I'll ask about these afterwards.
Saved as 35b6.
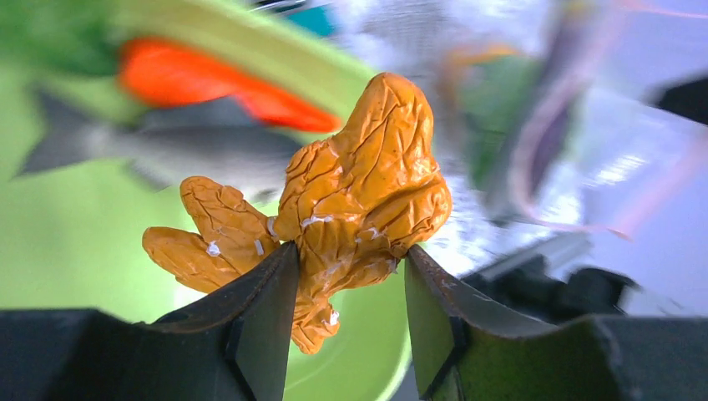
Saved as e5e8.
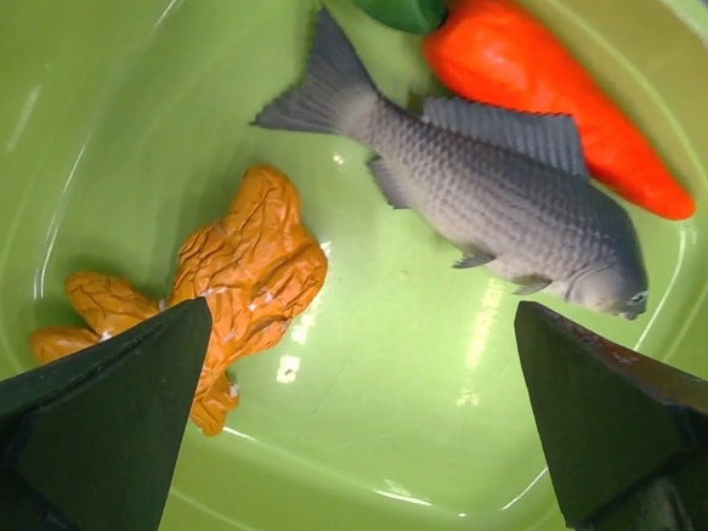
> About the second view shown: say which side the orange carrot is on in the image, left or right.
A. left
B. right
B.
